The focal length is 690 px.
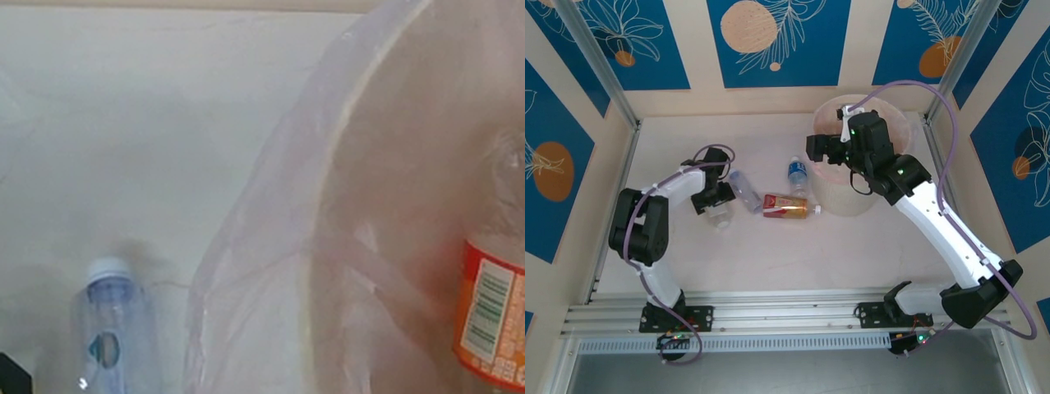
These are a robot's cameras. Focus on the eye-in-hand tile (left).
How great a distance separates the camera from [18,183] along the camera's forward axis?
64.1 cm

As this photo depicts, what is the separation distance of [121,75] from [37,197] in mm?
143

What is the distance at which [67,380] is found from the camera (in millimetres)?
514

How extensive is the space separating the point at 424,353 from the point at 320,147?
0.307 ft

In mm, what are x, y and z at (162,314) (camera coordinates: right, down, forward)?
(-72, 86, 519)

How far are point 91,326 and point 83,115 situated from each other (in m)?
0.23

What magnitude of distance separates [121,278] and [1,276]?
12.3 cm

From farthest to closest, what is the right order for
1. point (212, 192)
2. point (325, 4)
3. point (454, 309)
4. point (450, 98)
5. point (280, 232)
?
point (325, 4) > point (212, 192) > point (454, 309) > point (450, 98) > point (280, 232)

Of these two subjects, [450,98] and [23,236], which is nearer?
[450,98]

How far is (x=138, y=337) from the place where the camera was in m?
0.51

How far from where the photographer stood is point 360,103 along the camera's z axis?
0.18 meters

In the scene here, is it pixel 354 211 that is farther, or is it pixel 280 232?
pixel 354 211

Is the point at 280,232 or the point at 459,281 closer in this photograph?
the point at 280,232

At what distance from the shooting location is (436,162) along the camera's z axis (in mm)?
223

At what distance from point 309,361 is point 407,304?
77mm

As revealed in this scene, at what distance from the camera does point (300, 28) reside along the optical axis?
63.6 cm

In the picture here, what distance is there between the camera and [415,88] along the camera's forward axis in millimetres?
197

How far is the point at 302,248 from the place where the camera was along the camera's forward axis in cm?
15.9

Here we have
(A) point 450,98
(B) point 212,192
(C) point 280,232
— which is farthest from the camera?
(B) point 212,192

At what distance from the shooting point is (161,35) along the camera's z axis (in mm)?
693

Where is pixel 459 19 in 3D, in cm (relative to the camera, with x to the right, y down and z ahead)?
(5.9, -5.3, 19.7)

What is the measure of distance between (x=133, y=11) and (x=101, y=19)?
0.118ft

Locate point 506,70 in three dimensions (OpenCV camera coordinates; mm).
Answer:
(82, -43, 222)
